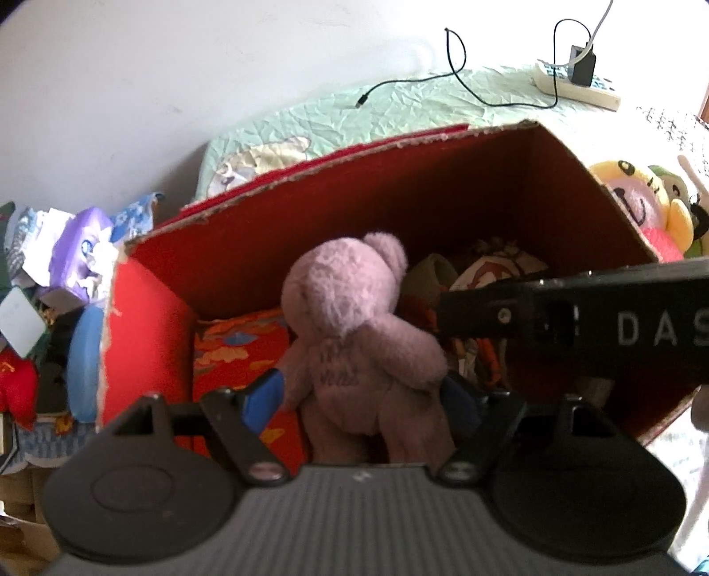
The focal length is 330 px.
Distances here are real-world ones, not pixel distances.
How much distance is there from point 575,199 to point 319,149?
326 millimetres

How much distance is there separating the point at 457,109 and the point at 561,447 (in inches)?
18.46

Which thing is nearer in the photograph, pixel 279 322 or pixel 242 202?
pixel 242 202

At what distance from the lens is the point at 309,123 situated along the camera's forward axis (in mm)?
436

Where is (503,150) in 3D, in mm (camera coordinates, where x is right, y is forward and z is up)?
(89, 185, 93)

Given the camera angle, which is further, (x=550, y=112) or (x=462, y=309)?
(x=550, y=112)

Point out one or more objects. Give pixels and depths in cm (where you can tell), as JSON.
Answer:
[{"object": "black cable", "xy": [456, 75]}, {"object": "red patterned cushion", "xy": [239, 354], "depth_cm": 21.2}, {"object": "pale green sheet", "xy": [399, 110], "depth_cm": 42.1}, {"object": "power strip", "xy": [595, 96], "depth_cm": 37.4}, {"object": "printed cloth toy", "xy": [496, 270], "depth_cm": 19.9}, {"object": "pink teddy bear", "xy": [354, 319], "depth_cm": 15.1}]

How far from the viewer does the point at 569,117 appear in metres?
0.377

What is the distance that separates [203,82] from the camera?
1.290 ft

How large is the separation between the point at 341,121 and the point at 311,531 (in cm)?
47.9

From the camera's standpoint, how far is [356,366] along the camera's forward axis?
14.6 cm

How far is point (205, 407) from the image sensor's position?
0.084 meters

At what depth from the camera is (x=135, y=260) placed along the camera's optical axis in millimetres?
180

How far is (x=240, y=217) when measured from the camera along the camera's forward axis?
7.28 inches

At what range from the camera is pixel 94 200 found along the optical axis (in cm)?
46.9

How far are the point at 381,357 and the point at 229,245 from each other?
0.127 metres

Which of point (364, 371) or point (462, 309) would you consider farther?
point (364, 371)

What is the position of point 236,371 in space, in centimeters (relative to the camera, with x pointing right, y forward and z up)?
(-8.7, 20.6, -5.2)
